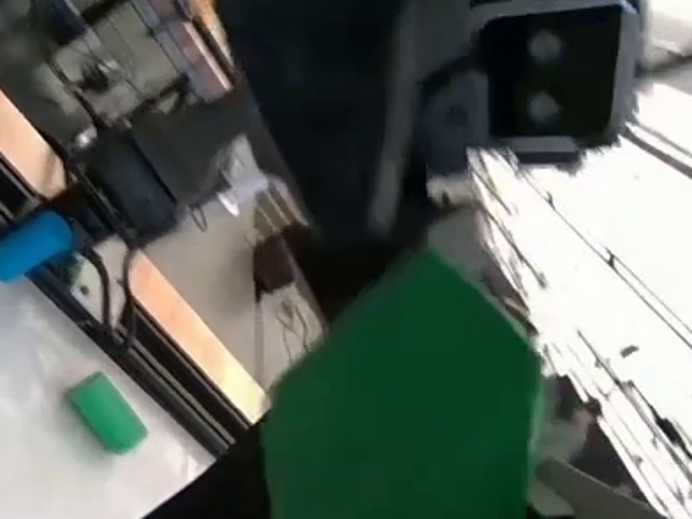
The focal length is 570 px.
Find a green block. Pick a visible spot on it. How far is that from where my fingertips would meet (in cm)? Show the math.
Where the fingertips would meet: pixel (354, 411), depth ≈ 10.9 cm
Green block: pixel (99, 403), depth ≈ 43.1 cm
Forward = object depth - fingertip depth = 43.1 - 10.9 = 32.2 cm
Right of the fingertips ≈ -16.2 cm
Down from the fingertips ≈ 4.9 cm
Distance = √(forward² + right² + down²) = √(32.2² + (-16.2)² + 4.9²) = 36.4 cm
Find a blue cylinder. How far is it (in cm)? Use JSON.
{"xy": [41, 240], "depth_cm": 42.3}
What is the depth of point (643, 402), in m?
3.185
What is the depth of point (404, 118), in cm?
12.0
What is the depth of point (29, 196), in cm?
48.5
